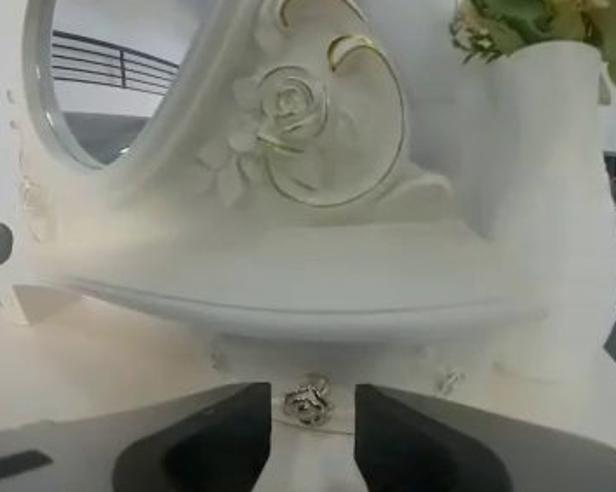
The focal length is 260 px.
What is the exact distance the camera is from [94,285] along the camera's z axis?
15.3cm

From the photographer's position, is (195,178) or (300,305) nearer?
(300,305)

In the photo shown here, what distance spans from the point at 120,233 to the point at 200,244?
0.178 m

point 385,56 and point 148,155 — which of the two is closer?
point 385,56

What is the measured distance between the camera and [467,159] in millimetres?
184

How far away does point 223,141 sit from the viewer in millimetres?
222

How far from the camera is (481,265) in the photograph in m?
0.113

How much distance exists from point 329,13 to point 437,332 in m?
0.222

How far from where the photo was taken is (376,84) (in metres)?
0.168

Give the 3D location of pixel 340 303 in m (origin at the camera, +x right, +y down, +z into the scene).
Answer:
(0.011, 0.021, 0.092)

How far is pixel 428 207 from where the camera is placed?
188mm

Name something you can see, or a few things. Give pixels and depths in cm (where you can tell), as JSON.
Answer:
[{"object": "small metal drawer knob", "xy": [310, 400]}, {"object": "raised shelf", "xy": [284, 301], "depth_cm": 9.9}]

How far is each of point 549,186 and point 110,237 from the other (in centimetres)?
45.0

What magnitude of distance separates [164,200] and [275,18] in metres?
0.203

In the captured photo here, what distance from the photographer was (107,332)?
275mm

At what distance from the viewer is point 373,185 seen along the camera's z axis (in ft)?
0.628

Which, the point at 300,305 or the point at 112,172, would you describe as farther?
the point at 112,172

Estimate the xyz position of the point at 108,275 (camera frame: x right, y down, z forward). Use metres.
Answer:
(-0.142, 0.020, 0.162)
